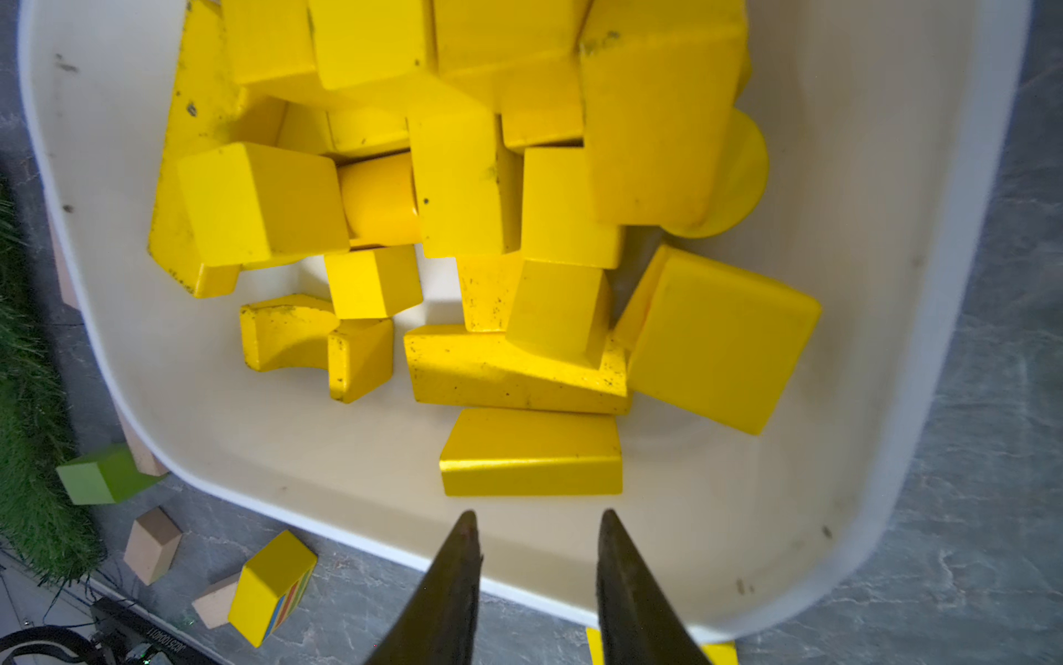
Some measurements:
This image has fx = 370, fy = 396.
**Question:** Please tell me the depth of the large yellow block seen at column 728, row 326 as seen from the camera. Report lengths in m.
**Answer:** Approximately 0.074 m

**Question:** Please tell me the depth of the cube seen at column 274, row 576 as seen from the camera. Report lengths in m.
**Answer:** Approximately 0.220 m

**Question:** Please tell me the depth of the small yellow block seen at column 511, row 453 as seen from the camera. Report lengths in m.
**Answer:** Approximately 0.125 m

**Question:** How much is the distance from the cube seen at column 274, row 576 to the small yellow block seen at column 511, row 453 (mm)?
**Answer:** Approximately 199 mm

